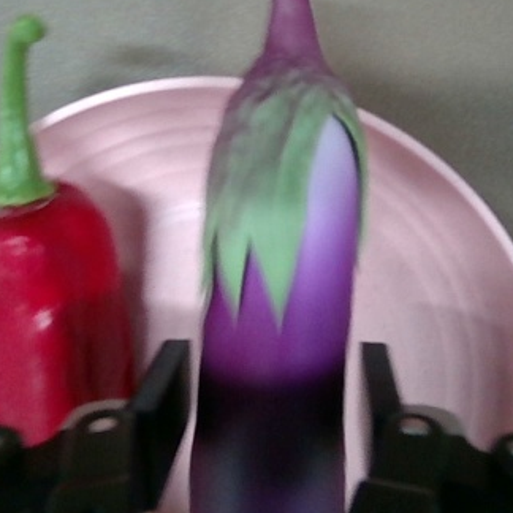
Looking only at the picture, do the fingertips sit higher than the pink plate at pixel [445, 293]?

no

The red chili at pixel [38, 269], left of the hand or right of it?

left

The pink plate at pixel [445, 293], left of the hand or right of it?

right

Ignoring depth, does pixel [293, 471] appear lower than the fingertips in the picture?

yes

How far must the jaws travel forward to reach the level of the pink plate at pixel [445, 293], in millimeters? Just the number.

27

